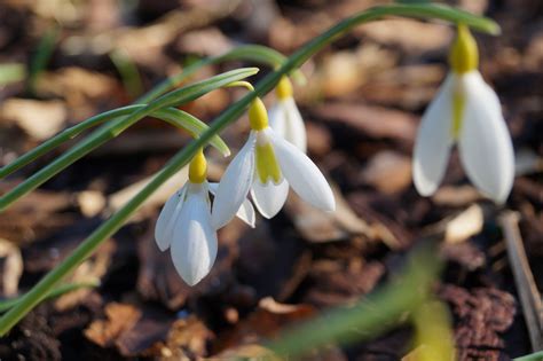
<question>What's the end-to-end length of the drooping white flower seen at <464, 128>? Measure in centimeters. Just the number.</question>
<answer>2.7</answer>
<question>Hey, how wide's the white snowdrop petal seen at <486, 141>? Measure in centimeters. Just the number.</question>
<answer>0.8</answer>
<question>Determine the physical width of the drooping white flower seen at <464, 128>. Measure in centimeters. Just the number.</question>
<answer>1.4</answer>
